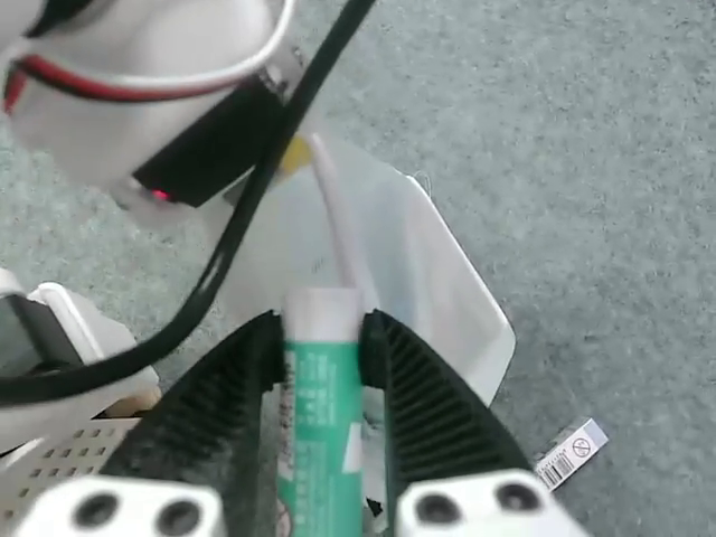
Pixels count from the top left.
the green marker near column 318, row 393 camera depth (cm)	12.4
farthest of the pouch near column 414, row 269 and the spot at pixel column 506, row 500	pouch near column 414, row 269
further back: the spot at pixel column 410, row 28 or the spot at pixel column 603, row 404	spot at pixel column 410, row 28
dist the pouch near column 414, row 269 to the small printed tag near column 572, row 448 (cm)	13.1
further back: the small printed tag near column 572, row 448 or the spot at pixel column 335, row 450	small printed tag near column 572, row 448
closer one (the spot at pixel column 457, row 99, the spot at pixel column 223, row 410)	spot at pixel column 223, row 410
